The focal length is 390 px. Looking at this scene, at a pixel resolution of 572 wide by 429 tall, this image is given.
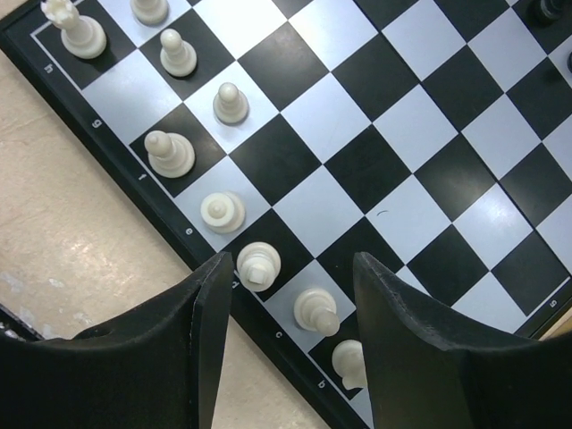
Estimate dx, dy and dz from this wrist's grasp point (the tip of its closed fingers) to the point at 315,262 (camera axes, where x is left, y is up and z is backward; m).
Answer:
(-0.011, -0.005, -0.033)

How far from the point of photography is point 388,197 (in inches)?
7.32

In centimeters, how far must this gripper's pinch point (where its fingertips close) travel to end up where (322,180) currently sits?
5.0

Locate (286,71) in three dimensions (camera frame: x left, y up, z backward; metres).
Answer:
(0.000, 0.067, -0.183)

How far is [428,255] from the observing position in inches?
7.37

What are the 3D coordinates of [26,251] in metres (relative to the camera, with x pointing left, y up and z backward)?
(0.124, -0.018, -0.187)

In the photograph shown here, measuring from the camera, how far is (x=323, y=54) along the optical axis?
18.5cm

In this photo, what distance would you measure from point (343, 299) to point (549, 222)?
114 mm

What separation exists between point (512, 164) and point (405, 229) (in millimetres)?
65

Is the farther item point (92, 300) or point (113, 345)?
point (92, 300)

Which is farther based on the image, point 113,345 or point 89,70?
point 89,70

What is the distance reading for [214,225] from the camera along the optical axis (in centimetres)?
17.1

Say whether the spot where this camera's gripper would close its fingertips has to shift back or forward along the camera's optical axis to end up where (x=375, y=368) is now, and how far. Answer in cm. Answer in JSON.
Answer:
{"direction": "back", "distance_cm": 4.1}

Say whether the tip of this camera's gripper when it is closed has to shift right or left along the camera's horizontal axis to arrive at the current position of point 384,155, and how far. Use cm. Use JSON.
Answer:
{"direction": "right", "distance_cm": 4.5}

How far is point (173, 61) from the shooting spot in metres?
0.171

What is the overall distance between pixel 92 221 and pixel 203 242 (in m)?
0.058

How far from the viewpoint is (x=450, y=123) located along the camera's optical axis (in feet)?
0.622

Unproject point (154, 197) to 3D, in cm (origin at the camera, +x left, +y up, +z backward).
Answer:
(5.9, 0.8, -17.7)

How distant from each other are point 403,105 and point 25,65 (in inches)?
6.83

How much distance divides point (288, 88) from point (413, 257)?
0.100 m

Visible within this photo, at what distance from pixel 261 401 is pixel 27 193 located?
6.03 inches

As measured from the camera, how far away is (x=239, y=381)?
0.194 meters

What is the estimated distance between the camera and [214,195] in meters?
0.173

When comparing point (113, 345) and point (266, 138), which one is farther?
point (266, 138)

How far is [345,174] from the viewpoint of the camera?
18.4 cm
